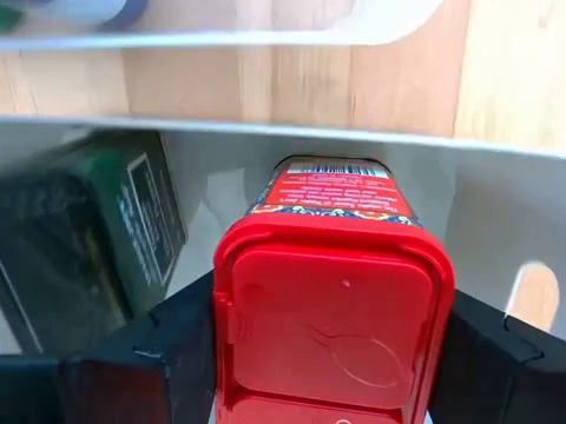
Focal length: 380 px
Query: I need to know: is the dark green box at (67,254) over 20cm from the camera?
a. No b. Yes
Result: a
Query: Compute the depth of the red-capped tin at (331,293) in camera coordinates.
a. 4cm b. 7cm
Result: b
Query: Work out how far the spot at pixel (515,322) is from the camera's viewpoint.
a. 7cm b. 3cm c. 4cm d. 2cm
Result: a
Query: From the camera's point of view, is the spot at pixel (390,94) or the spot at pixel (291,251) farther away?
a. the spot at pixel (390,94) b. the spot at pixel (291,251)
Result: a
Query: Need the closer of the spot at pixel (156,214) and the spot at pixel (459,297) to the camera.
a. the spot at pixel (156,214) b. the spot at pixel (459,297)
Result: b
